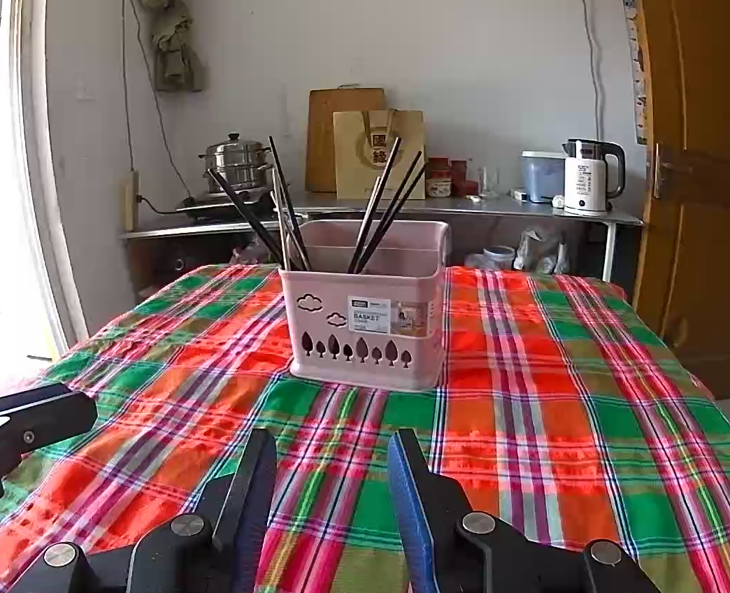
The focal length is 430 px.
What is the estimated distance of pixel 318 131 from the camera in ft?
5.437

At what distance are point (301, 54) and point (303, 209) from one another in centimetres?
78.6

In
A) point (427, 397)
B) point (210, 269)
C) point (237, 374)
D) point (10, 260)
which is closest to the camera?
point (427, 397)

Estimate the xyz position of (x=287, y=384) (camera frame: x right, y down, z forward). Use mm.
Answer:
(-72, 82, 394)

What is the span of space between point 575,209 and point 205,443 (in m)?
1.266

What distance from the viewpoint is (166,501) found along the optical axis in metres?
0.255

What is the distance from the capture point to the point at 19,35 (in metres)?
0.893

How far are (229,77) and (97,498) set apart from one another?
1847mm

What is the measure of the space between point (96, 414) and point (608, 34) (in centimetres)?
200.3

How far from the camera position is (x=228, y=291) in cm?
66.7

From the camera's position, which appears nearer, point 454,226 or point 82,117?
point 82,117

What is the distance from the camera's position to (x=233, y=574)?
0.205 ft

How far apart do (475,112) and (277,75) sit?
0.830 metres

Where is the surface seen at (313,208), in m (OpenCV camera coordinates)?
(-0.161, -0.284, 1.353)

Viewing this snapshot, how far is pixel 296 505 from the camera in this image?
0.258 meters

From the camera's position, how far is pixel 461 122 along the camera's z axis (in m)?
1.592

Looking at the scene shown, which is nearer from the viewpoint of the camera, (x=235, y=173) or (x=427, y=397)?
(x=427, y=397)

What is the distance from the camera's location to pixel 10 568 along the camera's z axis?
0.168 m

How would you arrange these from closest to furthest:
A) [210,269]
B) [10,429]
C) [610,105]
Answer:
1. [10,429]
2. [210,269]
3. [610,105]

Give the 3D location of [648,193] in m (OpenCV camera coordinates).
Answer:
(0.929, -0.354, 1.158)

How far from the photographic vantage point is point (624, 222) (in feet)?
3.816

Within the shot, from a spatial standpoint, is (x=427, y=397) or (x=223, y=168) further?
(x=223, y=168)

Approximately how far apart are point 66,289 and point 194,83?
1048 mm
